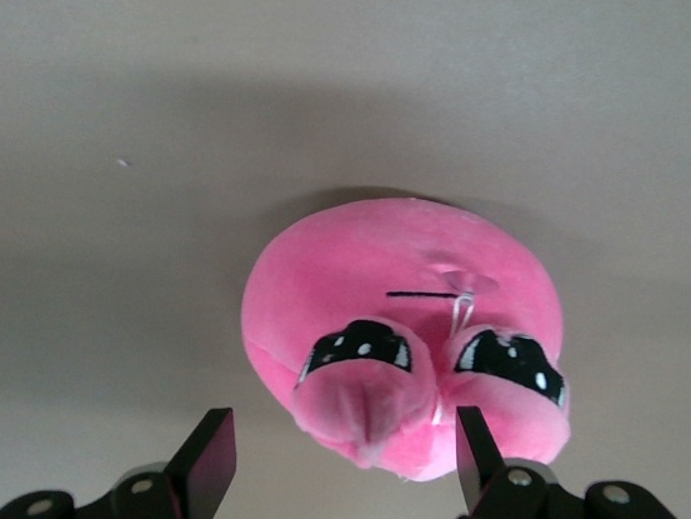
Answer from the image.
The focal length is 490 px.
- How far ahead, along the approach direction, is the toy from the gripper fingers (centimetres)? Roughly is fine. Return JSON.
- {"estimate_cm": 6}
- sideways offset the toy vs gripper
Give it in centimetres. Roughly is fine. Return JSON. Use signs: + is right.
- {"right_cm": 2}
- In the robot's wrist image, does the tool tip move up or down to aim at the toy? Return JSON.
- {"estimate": "up"}
